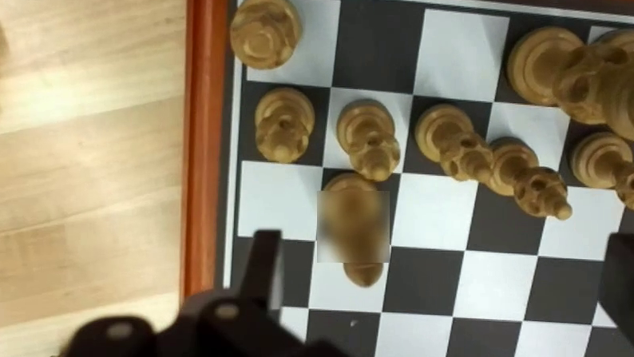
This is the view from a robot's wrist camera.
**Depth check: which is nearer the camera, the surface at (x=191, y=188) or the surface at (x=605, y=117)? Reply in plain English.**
The surface at (x=605, y=117) is closest.

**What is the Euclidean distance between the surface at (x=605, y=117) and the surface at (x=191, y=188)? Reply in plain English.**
My estimate is 193 mm.

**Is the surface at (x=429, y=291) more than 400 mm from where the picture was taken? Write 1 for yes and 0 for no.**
0

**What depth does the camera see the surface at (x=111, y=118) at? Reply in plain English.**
It's roughly 302 mm from the lens.

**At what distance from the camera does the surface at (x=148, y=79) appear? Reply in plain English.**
Its depth is about 297 mm.

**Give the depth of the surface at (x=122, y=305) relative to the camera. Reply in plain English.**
335 mm or so.

